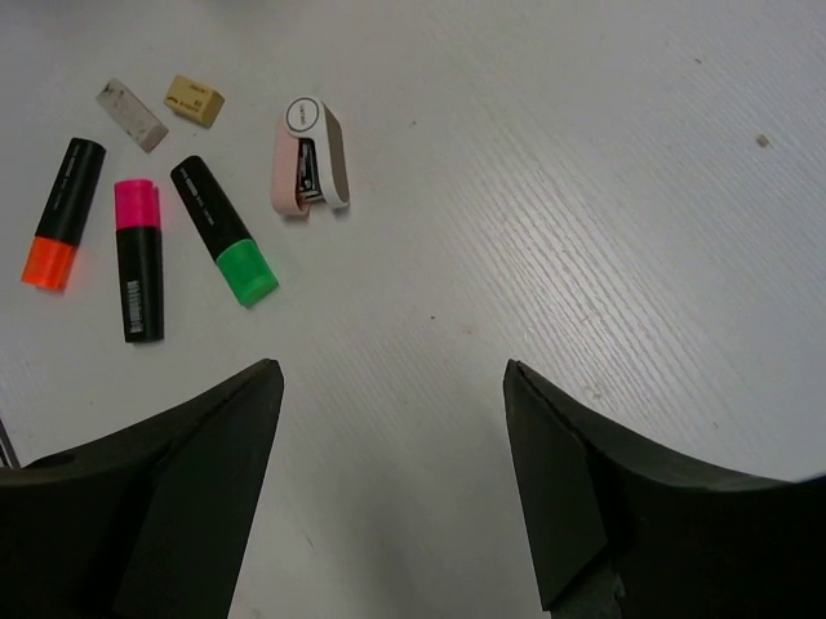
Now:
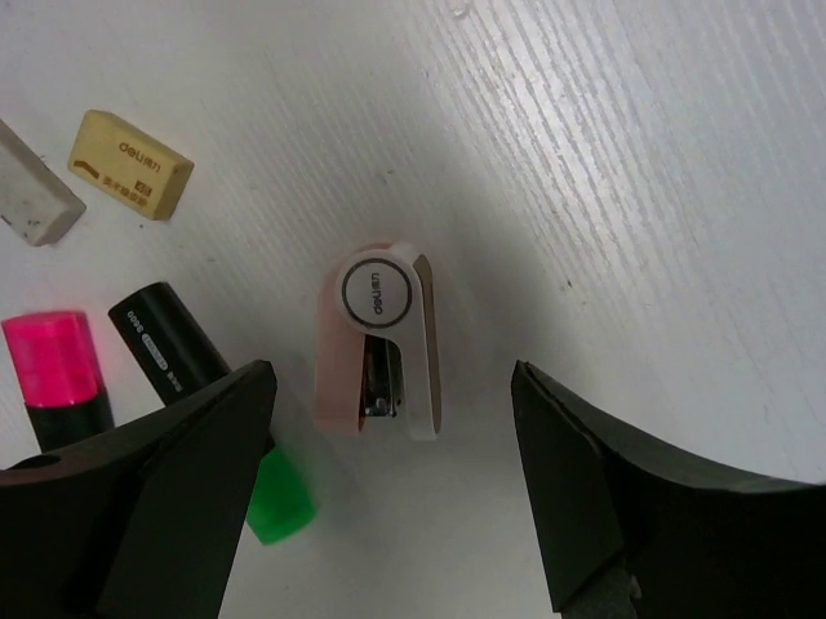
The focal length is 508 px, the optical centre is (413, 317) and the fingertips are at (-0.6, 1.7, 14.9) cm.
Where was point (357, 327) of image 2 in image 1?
[293, 134]
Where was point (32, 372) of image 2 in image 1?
[123, 209]
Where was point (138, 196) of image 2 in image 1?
[195, 108]
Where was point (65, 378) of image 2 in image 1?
[140, 211]
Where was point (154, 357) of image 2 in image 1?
[193, 194]
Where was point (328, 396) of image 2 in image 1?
[278, 183]
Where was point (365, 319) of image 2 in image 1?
[297, 128]
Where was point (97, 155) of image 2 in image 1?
[178, 92]
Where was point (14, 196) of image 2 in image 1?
[135, 119]
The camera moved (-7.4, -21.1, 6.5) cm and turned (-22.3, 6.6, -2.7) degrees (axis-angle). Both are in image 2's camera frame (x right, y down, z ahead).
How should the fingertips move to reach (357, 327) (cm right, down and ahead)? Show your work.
In image 1: (293, 134)
Lens distortion: small
Corrected for the turn = (293, 134) rotated by (22.3, -6.6, 2.7) degrees = (202, -167)
Shift in y = -167 - 327 = -494 px
Pixels from centre = -167 - 317 = -484 px
Depth = (focal length * move down - pixels from centre * move ahead) / shift = (508 * (-21.1) - (-484) * 6.5) / (-494) = (-10718.8 - (-3146)) / (-494) = -7572.8 / (-494) = 15.3 cm
Right of the camera = (x - centre x) * depth / focal length = (357 - 413) * 15.3 / 508 = -1.7 cm
Down from the camera = (y - centre y) * depth / focal length = (327 - 317) * 15.3 / 508 = 0.3 cm
Offset = (right, down, depth) - fingertips = (-1.7, 0.3, 15.3) - (-0.6, 1.7, 14.9) = (-1.1, -1.4, 0.4) cm
Would closing now pinch that exact spot? maybe
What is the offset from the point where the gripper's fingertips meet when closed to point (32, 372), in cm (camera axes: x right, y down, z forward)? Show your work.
In image 1: (123, 209)
Lens distortion: small
Corrected for the turn = (123, 209) rotated by (22.3, -6.6, 2.7) degrees = (-19, -73)
Shift in y = -73 - 372 = -445 px
Pixels from centre = -73 - 317 = -390 px
Depth = (focal length * move down - pixels from centre * move ahead) / shift = (508 * (-21.1) - (-390) * 6.5) / (-445) = (-10718.8 - (-2535)) / (-445) = -8183.8 / (-445) = 18.4 cm
Right of the camera ~ -14.0 cm
Down from the camera ~ 2.0 cm
Offset = (right, down, depth) - fingertips = (-14.0, 2.0, 18.4) - (-0.6, 1.7, 14.9) = (-13.4, 0.3, 3.5) cm
Would closing now pinch that exact spot? no
